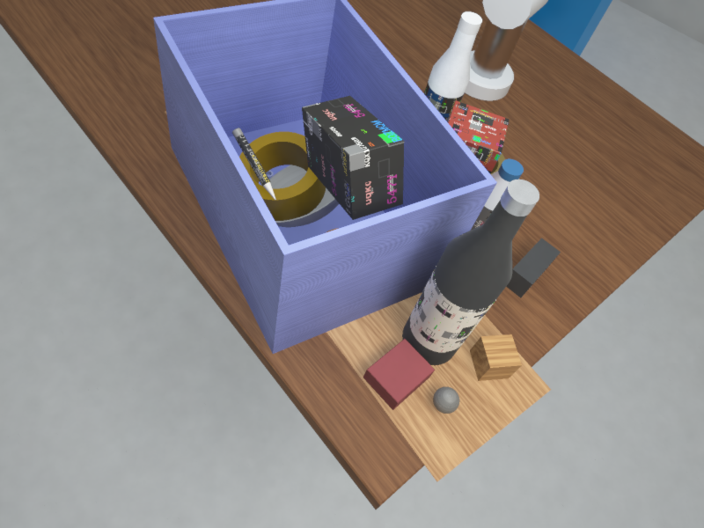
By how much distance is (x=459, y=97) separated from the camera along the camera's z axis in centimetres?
86.1

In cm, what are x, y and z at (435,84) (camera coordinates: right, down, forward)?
(12.8, -27.5, 84.8)

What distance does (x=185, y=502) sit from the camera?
53.18 inches

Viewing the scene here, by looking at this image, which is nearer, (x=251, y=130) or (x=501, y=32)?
(x=251, y=130)

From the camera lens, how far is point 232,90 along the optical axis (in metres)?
0.813

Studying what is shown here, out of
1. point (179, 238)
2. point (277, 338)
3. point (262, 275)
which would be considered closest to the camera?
point (262, 275)

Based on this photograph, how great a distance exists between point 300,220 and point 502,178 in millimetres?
277

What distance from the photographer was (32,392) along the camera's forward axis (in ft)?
4.704

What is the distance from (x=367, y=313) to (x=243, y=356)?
0.926 m

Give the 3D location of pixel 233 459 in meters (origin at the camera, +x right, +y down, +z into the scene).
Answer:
(-0.305, 0.505, 1.425)

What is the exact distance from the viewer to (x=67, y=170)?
1847 millimetres

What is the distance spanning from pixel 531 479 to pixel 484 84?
1084mm

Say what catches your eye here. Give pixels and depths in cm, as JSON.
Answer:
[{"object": "marker", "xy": [253, 160], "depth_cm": 66.5}, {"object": "ball", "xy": [446, 399], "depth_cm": 66.5}]

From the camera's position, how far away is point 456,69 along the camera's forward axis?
2.691 ft

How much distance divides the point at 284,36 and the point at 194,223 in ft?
0.964

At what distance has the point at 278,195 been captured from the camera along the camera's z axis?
2.227ft

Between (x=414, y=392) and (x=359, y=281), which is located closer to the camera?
(x=359, y=281)

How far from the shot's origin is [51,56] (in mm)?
923
